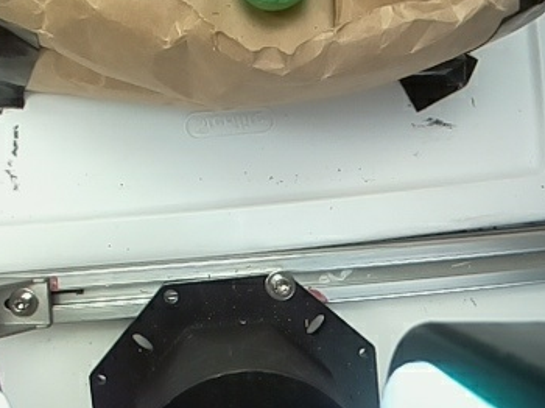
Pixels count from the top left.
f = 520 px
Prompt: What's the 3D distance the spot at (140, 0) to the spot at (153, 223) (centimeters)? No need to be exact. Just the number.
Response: 14

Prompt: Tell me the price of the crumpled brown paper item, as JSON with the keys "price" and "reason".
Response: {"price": null, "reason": "The price can't be told from the photo."}

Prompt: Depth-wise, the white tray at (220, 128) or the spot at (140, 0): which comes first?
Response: spot at (140, 0)

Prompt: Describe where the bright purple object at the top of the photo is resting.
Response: The object at the top is green, not purple, and it's at the brown paper.

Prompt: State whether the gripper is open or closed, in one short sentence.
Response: I can't tell whether the gripper is open or closed, as no pair of fingers is clearly visible.

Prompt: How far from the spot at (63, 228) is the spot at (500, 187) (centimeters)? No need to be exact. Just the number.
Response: 24

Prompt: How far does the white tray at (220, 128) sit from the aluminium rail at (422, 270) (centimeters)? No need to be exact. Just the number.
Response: 13

